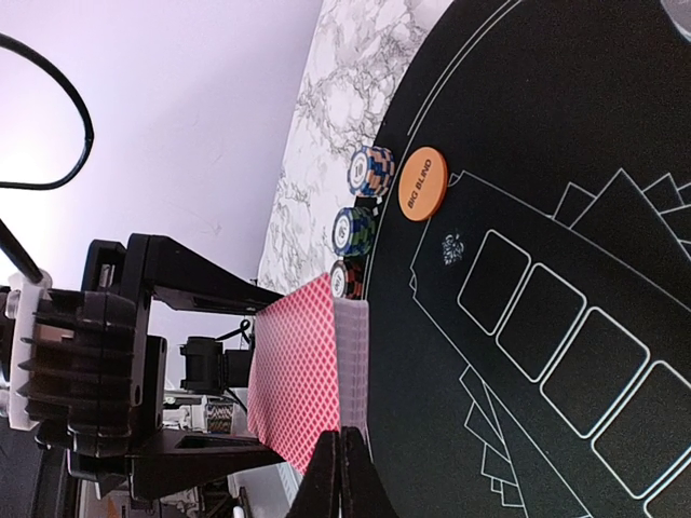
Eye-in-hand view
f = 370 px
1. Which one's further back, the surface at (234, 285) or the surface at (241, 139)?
the surface at (241, 139)
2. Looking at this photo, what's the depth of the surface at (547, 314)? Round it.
approximately 14 cm
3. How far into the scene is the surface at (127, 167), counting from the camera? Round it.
approximately 57 cm
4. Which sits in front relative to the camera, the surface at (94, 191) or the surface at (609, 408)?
the surface at (609, 408)
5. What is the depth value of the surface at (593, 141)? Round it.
approximately 13 cm
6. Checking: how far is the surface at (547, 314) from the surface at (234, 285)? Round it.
approximately 14 cm
